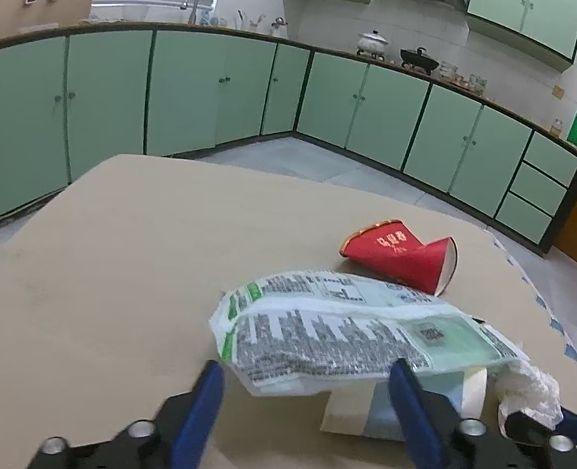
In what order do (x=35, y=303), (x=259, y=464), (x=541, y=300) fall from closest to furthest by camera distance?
1. (x=259, y=464)
2. (x=35, y=303)
3. (x=541, y=300)

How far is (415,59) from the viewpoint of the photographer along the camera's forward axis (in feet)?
6.456

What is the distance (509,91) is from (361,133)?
126.6 centimetres

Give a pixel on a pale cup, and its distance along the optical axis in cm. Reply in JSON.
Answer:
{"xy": [358, 408], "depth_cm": 12.5}

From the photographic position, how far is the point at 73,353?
147mm

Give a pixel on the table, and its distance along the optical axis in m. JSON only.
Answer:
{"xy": [94, 290], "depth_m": 0.192}

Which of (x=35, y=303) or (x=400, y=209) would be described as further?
(x=400, y=209)

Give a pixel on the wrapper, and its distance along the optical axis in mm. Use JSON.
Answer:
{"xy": [348, 337], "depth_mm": 138}

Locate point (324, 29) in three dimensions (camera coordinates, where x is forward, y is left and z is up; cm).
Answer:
(254.6, -29.8, 192.0)

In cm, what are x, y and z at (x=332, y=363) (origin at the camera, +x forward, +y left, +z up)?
(12.0, -1.7, -5.1)

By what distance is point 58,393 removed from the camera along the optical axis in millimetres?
124

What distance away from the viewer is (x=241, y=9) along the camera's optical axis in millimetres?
2050

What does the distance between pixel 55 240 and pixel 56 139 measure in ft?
4.076

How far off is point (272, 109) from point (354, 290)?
2226mm

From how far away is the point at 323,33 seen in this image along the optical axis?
257.4 centimetres

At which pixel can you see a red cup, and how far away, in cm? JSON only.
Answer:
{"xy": [404, 255], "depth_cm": 23.3}

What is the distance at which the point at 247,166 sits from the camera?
1.811 metres

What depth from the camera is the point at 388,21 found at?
2.214 meters

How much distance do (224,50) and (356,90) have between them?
0.997 meters

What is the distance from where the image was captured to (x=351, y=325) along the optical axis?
0.147 meters
